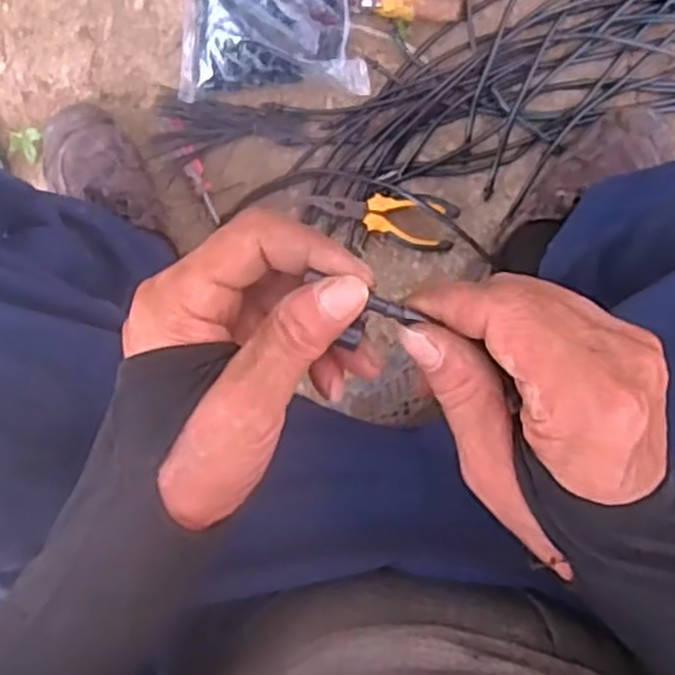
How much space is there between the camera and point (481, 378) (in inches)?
10.39

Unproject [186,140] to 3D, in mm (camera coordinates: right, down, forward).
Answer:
(-157, -205, 764)

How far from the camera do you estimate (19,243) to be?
1.462 feet

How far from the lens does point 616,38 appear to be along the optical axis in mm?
728

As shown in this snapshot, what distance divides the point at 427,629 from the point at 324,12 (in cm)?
57.1

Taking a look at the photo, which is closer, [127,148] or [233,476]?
[233,476]

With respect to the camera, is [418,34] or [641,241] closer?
[641,241]

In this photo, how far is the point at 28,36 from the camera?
2.497ft

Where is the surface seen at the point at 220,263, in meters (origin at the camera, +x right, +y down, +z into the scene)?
(-0.040, -0.026, 0.254)

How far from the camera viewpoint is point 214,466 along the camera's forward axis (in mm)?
253

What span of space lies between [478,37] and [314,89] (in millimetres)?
173

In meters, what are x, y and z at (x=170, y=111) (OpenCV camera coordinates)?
(-0.176, -0.239, 0.773)

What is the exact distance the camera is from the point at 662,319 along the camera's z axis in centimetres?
41.1

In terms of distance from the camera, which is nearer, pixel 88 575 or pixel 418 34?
pixel 88 575

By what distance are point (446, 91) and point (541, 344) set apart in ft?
1.808

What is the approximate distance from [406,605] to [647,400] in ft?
0.543

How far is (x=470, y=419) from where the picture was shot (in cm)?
27.0

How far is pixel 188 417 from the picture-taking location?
0.817 feet

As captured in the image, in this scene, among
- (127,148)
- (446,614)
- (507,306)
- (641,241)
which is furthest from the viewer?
(127,148)

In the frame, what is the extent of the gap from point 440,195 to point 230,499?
58.3 centimetres

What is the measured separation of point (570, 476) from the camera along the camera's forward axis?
0.834 feet

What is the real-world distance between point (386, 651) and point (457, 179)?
1.771 ft

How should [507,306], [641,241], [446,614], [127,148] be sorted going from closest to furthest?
[507,306] < [446,614] < [641,241] < [127,148]
